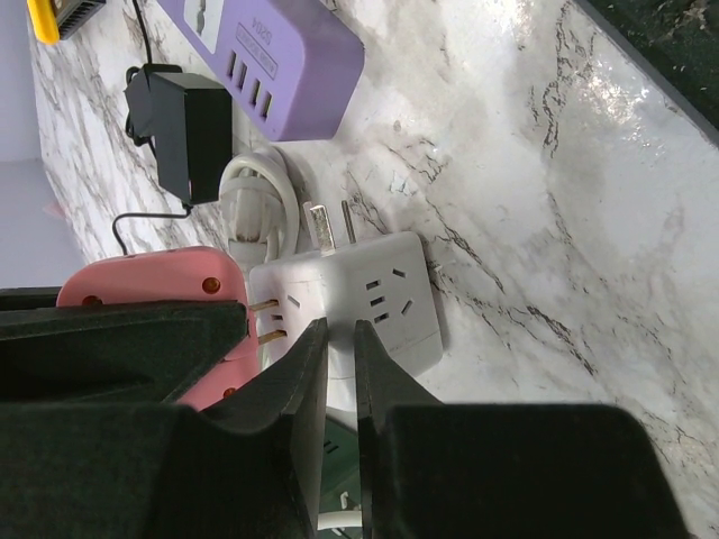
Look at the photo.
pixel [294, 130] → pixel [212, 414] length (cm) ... 14
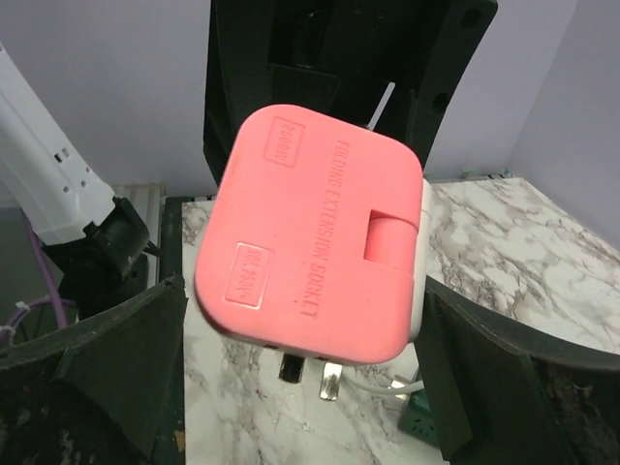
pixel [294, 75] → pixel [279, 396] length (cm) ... 33
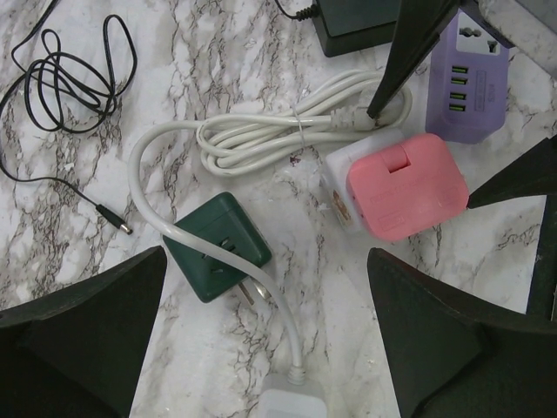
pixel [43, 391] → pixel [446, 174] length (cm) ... 21
